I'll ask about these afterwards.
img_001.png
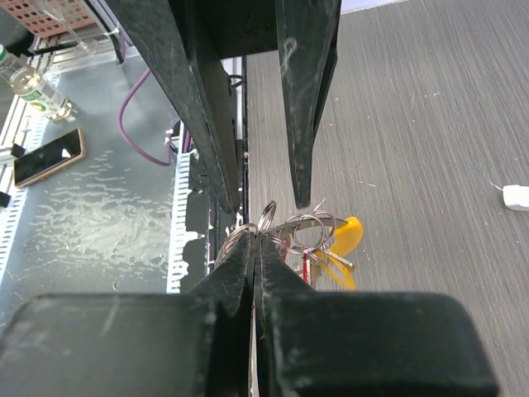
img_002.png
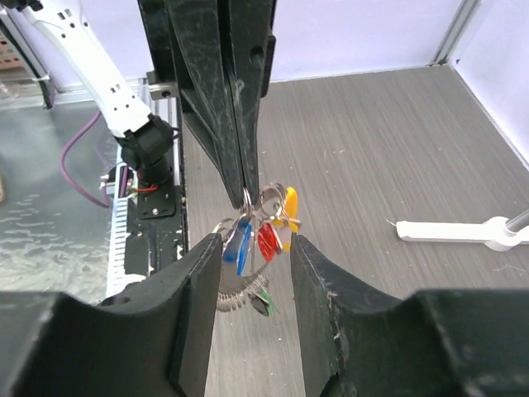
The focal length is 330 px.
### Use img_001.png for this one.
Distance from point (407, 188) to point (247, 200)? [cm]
25.3 cm.

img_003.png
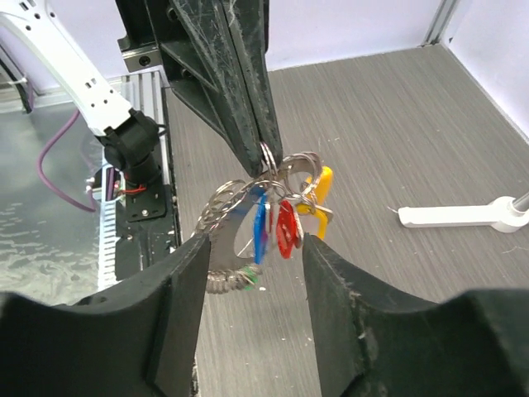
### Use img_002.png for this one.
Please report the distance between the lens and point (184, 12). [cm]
14.1 cm.

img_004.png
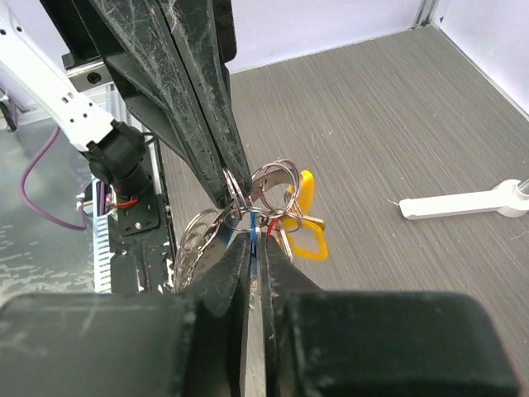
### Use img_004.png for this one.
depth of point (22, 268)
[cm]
53.4 cm.

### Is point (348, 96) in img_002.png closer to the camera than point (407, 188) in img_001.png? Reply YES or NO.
NO.

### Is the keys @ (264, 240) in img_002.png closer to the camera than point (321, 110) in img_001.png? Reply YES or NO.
NO.

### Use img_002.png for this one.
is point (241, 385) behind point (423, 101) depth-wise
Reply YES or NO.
NO.

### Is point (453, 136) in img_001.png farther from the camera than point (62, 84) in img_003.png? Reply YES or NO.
YES.

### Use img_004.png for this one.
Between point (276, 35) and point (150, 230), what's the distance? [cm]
54.2 cm.

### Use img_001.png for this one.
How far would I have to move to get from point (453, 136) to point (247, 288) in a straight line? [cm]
54.0 cm.

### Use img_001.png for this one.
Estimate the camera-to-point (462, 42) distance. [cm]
57.8 cm.

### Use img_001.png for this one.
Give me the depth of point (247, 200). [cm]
55.0 cm.

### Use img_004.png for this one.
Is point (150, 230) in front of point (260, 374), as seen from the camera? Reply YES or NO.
NO.

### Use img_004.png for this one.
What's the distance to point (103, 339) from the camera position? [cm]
3.2 cm.

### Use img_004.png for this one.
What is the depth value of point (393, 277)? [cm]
48.7 cm.

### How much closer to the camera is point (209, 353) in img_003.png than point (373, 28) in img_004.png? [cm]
36.6 cm.

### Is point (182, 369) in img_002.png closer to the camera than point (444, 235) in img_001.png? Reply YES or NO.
YES.

